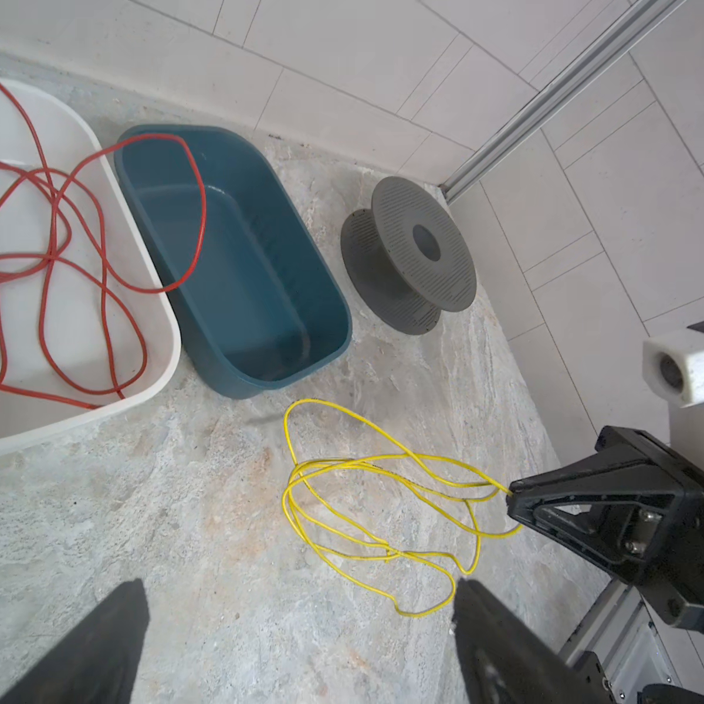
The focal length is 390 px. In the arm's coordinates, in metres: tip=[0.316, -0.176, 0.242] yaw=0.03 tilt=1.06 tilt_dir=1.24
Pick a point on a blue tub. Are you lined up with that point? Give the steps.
Blue tub: at (243, 274)
Where the gripper would land if it went straight down: (114, 604)
Error right in the image ~ 0.069 m
Error up in the image ~ 0.292 m
Image right, in the arm's axes = (cos(yaw), sin(yaw)) = (cos(0.03), sin(0.03)) = (1.000, 0.030)
Image up, in the arm's axes = (-sin(yaw), cos(yaw)) = (-0.030, 1.000)
Move = error right * image right + error up * image up = 0.069 * (1.000, 0.030) + 0.292 * (-0.030, 1.000) = (0.060, 0.294) m
Goal = tip + move = (0.316, -0.176) + (0.060, 0.294) = (0.376, 0.118) m
Length of the move = sqrt(0.060**2 + 0.294**2) = 0.300 m
Lined up (within 0.02 m)? 0.300 >= 0.02, so no
